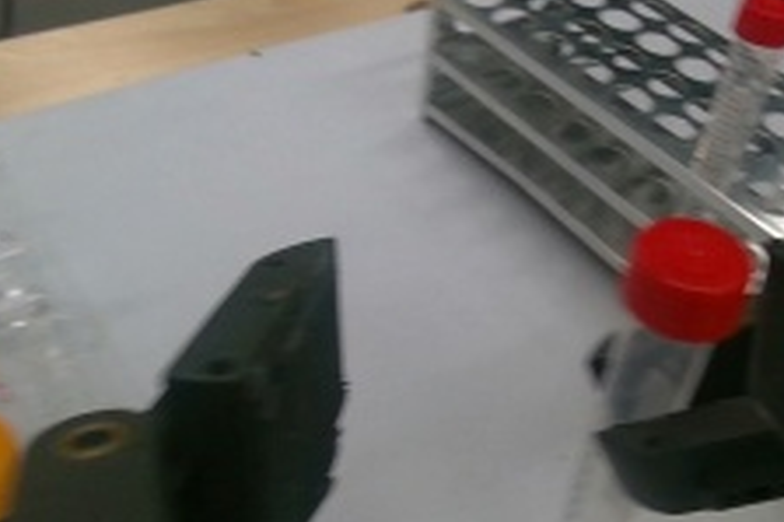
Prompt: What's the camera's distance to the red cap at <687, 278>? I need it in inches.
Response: 4.9in

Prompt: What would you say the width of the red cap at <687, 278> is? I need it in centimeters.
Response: 1.9cm

